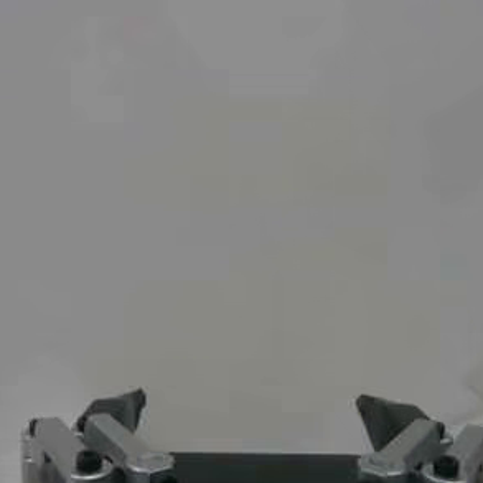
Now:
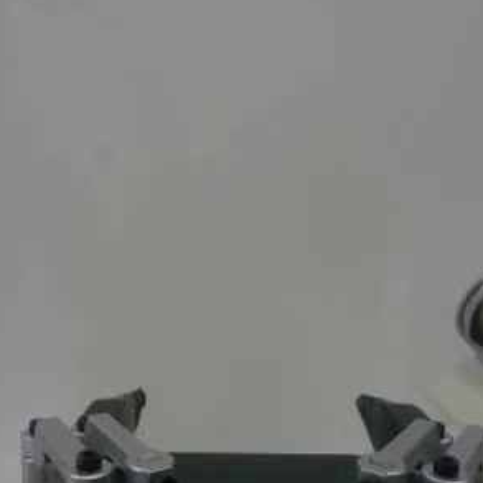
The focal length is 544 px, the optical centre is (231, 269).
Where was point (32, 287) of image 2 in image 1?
[51, 272]
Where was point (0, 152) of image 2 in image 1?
[22, 135]
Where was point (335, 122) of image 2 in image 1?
[360, 109]
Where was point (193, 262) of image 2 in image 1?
[214, 249]
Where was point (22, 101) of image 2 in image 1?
[44, 84]
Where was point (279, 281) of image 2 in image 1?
[301, 269]
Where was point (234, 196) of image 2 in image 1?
[257, 183]
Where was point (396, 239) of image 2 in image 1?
[420, 229]
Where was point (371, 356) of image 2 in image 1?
[393, 347]
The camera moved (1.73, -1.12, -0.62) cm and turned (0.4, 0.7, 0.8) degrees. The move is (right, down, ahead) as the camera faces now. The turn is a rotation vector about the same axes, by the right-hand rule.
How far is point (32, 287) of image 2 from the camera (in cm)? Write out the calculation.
Same point in image 1: (51, 272)
Lens distortion: small
Without the rotation = (51, 272) rotated by (-0.4, -0.7, -0.8) degrees = (44, 278)
Parallax in x = 44 - 32 = 12 px
Pixels from centre = 44 - 231 = -187 px
Depth = (focal length · move right - pixels from centre · move ahead) / parallax = (544 · 1.73 - (-187) · (-0.62)) / 12 = (941.12 - 115.94) / 12 = 825.18 / 12 = 68.8 cm
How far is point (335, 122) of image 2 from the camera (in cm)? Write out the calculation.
Same point in image 1: (360, 109)
Lens distortion: small
Without the rotation = (360, 109) rotated by (-0.4, -0.7, -0.8) degrees = (351, 112)
Parallax in x = 351 - 335 = 16 px
Pixels from centre = 351 - 231 = 120 px
Depth = (focal length · move right - pixels from centre · move ahead) / parallax = (544 · 1.73 - 120 · (-0.62)) / 16 = (941.12 - (-74.4)) / 16 = 1015.52 / 16 = 63.5 cm
